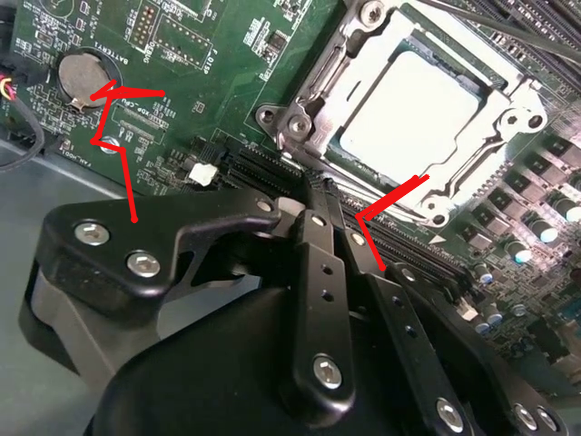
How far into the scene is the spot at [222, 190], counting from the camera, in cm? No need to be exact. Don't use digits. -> eleven centimetres
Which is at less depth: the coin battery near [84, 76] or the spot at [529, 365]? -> the coin battery near [84, 76]
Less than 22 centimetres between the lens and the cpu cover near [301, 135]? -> yes
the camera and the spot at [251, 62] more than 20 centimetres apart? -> no
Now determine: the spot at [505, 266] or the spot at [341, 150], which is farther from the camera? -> the spot at [505, 266]
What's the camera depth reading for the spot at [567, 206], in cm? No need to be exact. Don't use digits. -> sixteen centimetres
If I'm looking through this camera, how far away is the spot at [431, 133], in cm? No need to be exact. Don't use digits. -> fourteen centimetres
